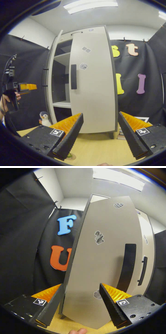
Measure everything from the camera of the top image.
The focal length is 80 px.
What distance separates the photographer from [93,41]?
16.83 inches

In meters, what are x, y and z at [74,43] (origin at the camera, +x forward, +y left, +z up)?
(0.442, 0.073, 0.309)

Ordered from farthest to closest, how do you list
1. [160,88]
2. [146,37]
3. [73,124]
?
1. [146,37]
2. [160,88]
3. [73,124]

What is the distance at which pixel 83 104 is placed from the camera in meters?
0.399

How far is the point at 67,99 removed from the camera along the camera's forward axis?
0.791m

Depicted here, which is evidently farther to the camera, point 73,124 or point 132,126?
point 73,124

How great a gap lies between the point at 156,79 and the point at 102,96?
884mm

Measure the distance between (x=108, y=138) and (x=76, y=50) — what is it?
75.9 cm

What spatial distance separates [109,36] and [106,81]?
3.707 ft

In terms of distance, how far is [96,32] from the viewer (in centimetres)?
45.7

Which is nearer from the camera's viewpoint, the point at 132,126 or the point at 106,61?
the point at 132,126

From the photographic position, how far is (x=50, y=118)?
48.6cm

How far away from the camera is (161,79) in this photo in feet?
1.838

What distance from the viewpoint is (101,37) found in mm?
425

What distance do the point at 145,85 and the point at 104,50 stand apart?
760mm

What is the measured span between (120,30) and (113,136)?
5.796 feet

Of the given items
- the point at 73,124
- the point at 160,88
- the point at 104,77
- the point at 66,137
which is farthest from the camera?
the point at 160,88

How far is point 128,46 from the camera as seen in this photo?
0.806m

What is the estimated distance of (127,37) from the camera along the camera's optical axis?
0.852 metres

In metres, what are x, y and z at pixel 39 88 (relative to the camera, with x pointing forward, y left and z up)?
(1.019, 0.691, -0.084)

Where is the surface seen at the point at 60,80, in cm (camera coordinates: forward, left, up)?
(73.2, 23.3, 2.6)

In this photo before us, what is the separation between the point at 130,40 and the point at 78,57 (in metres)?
1.029

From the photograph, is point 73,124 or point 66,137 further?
point 73,124
